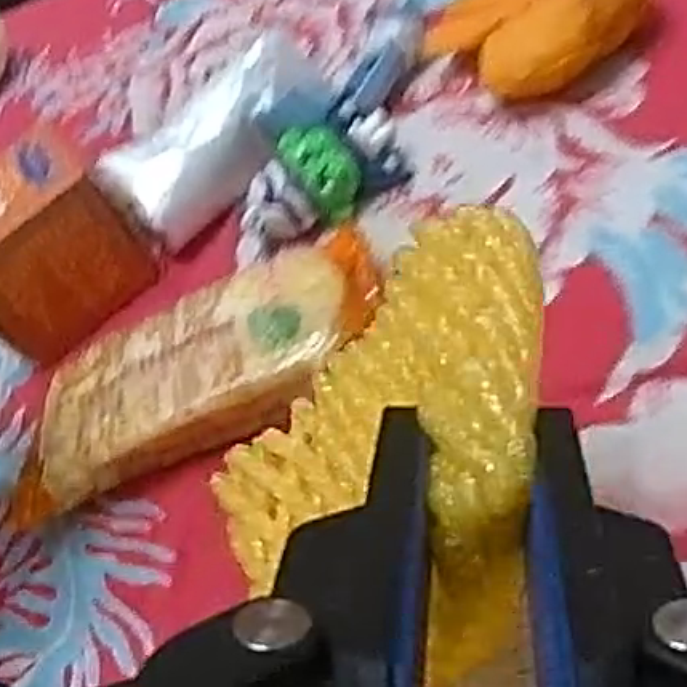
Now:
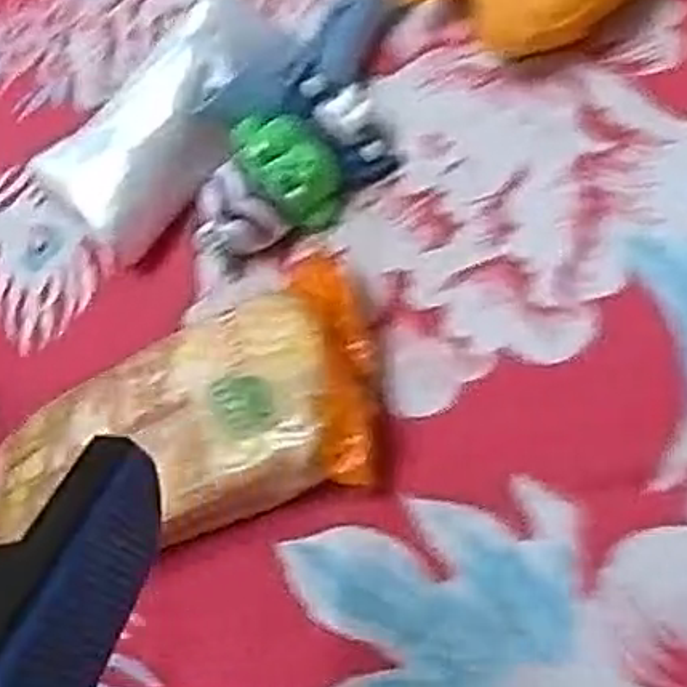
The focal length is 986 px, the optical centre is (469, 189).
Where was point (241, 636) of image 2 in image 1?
hidden
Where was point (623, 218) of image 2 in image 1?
[587, 214]
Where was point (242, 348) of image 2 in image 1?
[279, 287]
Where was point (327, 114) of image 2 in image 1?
[357, 132]
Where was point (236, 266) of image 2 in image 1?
[270, 247]
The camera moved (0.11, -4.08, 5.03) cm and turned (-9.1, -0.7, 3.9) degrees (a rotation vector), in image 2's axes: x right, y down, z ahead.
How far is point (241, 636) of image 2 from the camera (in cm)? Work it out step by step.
Same point in image 1: hidden, so can't triangulate
Depth by eye ≈ 16.9 cm
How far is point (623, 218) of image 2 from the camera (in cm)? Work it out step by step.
Same point in image 1: (587, 214)
Lens distortion: small
Corrected for the turn = (587, 214) rotated by (9.1, 0.7, -3.9) degrees = (596, 48)
Parallax in y = 48 - 218 = -170 px
Pixels from centre = 48 - 189 = -141 px
Depth = (focal length * move down - pixels from centre * move ahead) / parallax = (986 * (-4.08) - (-141) * 5.03) / (-170) = (-4022.88 - (-709.23)) / (-170) = -3313.65 / (-170) = 19.5 cm
